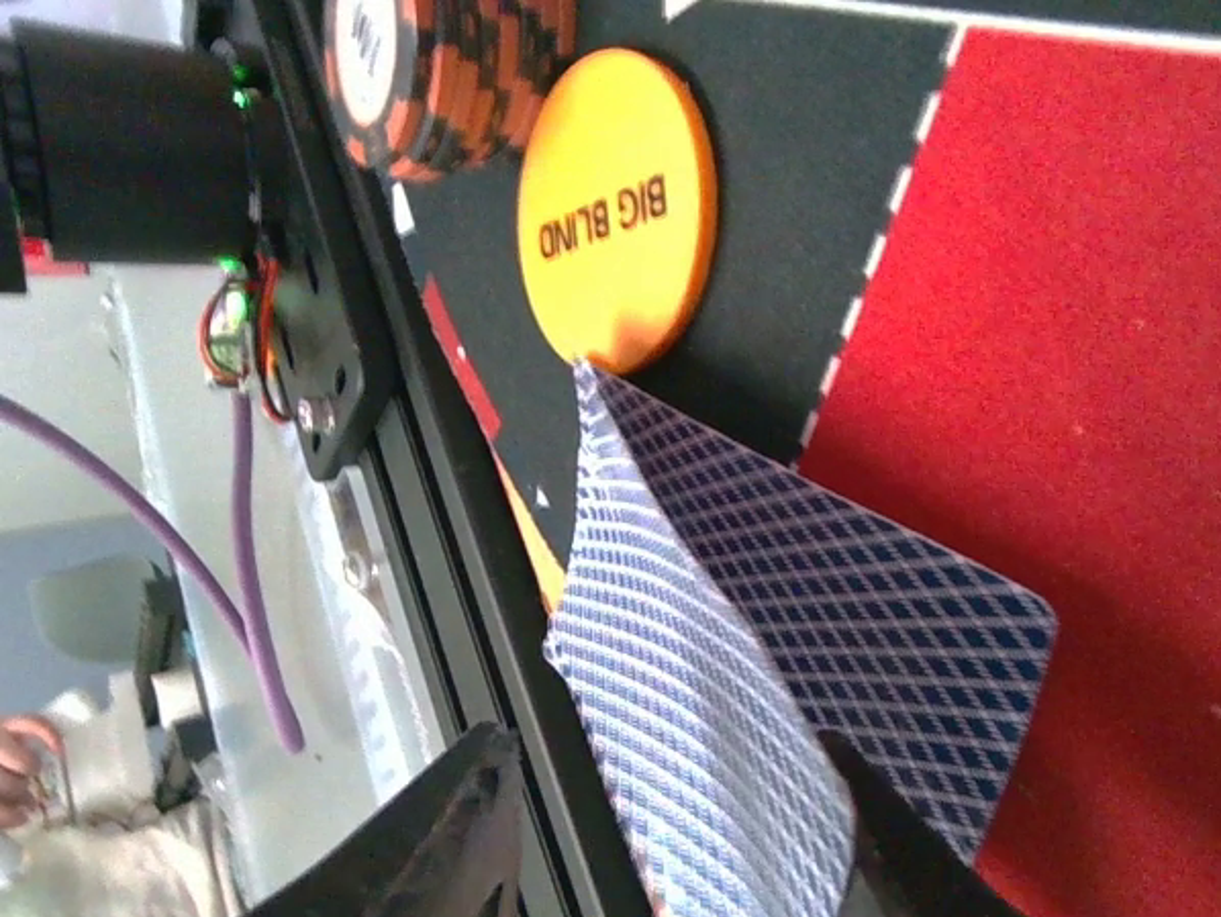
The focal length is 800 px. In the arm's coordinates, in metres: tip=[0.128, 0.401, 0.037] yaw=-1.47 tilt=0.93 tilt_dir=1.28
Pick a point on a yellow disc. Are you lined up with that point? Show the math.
Yellow disc: at (619, 174)
Going straight down, the gripper lands at: (685, 750)
Error right in the picture: about -0.033 m
Error up in the picture: about 0.075 m
Picture right, in the arm's axes = (cos(yaw), sin(yaw)) = (cos(-1.47), sin(-1.47)) = (0.101, -0.995)
Picture up, in the arm's axes = (-sin(yaw), cos(yaw)) = (0.995, 0.101)
Move = error right * picture right + error up * picture up = -0.033 * (0.101, -0.995) + 0.075 * (0.995, 0.101) = (0.071, 0.040) m
Goal = tip + move = (0.128, 0.401) + (0.071, 0.040) = (0.199, 0.441) m
Distance to move = sqrt(0.071^2 + 0.040^2) = 0.081 m
Lined up (within 0.02 m)? 0.081 >= 0.02, so no
